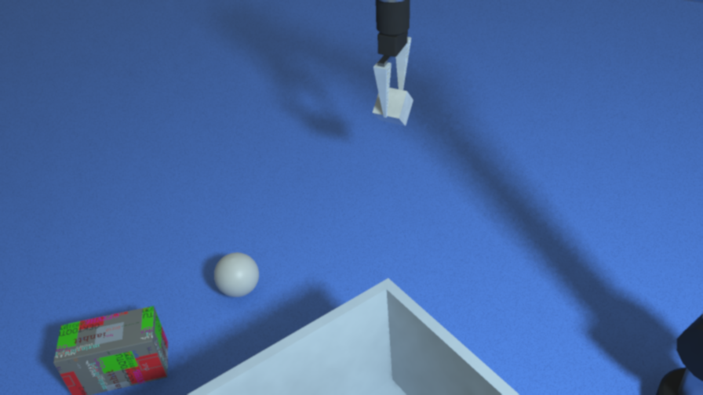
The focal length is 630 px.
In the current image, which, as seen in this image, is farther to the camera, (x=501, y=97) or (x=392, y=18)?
(x=501, y=97)

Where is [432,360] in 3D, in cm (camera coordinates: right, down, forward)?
(8.9, 17.9, 68.9)

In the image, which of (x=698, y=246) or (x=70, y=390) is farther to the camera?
(x=698, y=246)

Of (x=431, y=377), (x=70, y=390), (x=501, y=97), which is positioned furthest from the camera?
(x=501, y=97)

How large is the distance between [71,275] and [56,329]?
0.382 feet

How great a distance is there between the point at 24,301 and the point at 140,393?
0.30 m

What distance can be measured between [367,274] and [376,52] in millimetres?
797

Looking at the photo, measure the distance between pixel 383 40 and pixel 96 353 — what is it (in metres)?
0.56

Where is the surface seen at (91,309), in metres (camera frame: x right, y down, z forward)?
(-0.397, 0.172, 0.960)

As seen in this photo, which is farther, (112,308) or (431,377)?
(112,308)

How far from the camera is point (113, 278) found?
1.01m

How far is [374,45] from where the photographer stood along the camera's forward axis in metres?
1.64

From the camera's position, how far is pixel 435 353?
26.54 inches

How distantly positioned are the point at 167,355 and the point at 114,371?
7.8cm

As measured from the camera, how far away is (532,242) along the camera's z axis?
3.283 feet

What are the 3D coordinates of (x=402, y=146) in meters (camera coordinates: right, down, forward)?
(0.102, -0.100, 1.248)

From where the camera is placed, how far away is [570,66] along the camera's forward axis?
1.46m

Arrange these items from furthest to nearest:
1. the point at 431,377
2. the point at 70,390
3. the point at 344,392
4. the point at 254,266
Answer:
the point at 254,266 → the point at 70,390 → the point at 344,392 → the point at 431,377

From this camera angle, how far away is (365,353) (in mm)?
749

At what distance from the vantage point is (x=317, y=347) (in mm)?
688

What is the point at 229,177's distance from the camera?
1212 mm

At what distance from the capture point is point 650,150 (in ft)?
3.84

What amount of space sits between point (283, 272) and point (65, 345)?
327 mm
